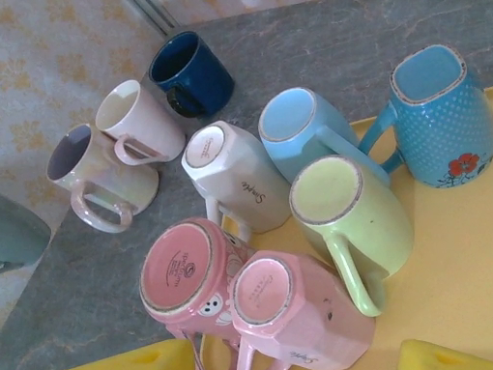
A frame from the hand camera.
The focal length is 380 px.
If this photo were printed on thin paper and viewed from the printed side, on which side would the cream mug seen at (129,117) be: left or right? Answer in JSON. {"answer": "left"}
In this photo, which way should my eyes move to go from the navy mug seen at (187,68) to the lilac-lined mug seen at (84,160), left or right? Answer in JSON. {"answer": "left"}
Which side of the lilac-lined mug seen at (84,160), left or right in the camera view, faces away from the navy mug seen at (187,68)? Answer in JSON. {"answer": "left"}
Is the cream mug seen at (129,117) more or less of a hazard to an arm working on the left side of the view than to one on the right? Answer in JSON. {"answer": "more"}
